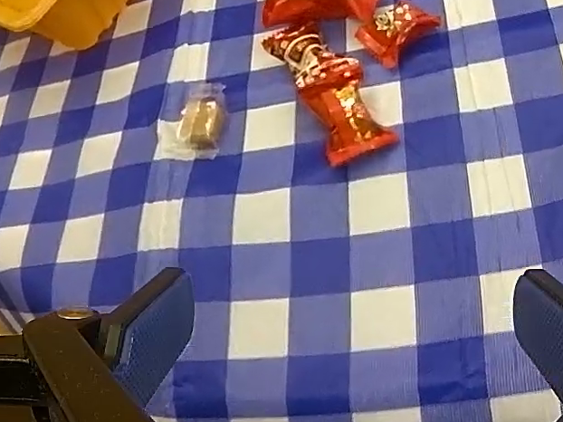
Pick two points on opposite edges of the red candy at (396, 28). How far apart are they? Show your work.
Physical size ~ 3.4 cm
Edges: (371, 53), (418, 8)
Size in the image = sqrt((418 - 371)**2 + (53 - 8)**2) = 65 px
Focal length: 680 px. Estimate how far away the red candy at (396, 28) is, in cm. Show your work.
Distance from the camera = focal length * physical size / size in the image = 680 * 3.4 / 65 = 35.6 cm
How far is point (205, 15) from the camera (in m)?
0.415
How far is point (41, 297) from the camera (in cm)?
33.2
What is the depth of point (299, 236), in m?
0.310
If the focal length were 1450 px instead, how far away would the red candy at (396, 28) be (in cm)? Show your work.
Distance from the camera = focal length * physical size / size in the image = 1450 * 3.4 / 65 = 75.8 cm
